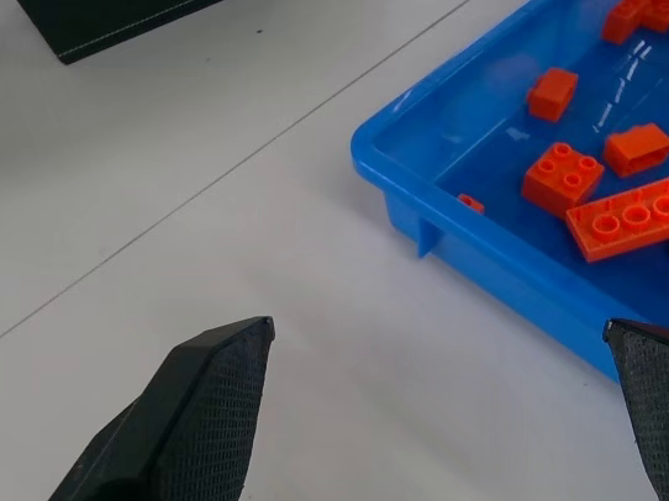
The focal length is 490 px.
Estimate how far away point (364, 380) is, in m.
0.221
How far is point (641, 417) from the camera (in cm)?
8.9
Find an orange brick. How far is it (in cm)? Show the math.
Position in the image: (563, 178)
Edge pixels: (544, 209), (577, 153)
Size in the image = √((577 - 544)² + (209 - 153)²) = 65 px
Actual size ≈ 3.4 cm
Depth = focal length × actual size / size in the image = 490 × 3.4 / 65 = 25.6 cm
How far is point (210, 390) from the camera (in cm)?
7.2
